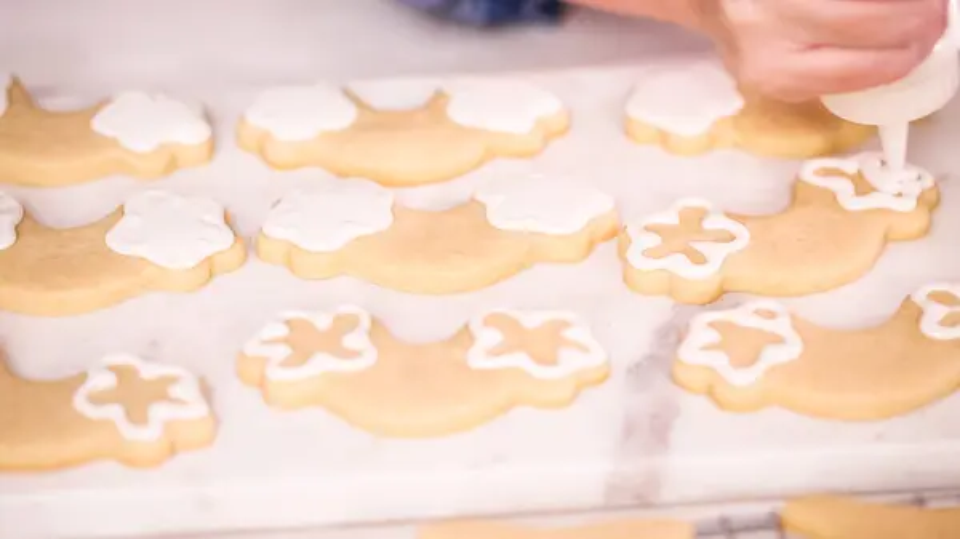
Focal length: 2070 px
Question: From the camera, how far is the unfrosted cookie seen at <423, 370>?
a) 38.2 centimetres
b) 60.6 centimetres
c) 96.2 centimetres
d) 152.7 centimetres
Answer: b)

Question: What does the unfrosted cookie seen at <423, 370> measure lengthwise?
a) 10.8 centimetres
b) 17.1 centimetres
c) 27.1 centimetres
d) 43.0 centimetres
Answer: a)

